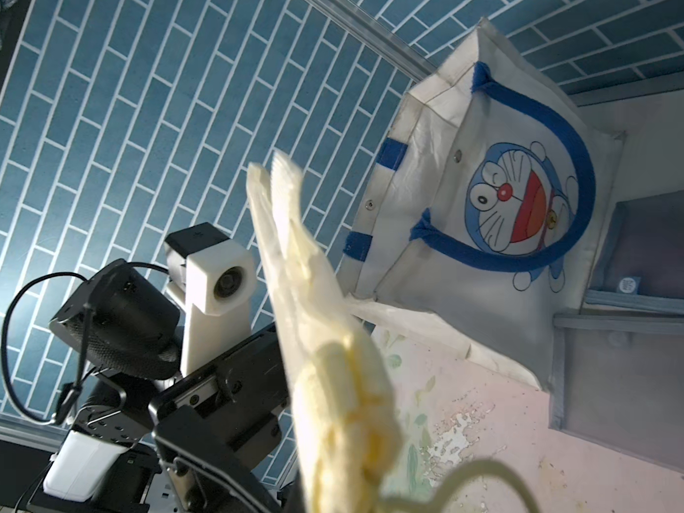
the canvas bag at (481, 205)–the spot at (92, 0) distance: 690 mm
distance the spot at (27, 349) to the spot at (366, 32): 883 mm
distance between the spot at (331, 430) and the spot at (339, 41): 702 mm
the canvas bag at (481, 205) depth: 347 mm
